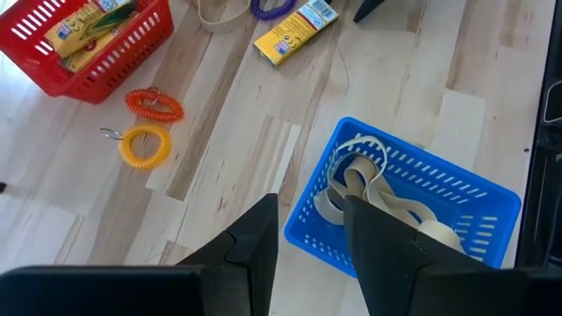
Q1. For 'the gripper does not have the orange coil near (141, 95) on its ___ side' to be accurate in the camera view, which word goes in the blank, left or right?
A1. right

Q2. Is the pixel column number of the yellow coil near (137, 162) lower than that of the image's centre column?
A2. yes

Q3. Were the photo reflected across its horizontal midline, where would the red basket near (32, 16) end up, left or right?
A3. left

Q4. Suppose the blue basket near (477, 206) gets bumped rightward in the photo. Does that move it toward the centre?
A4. no

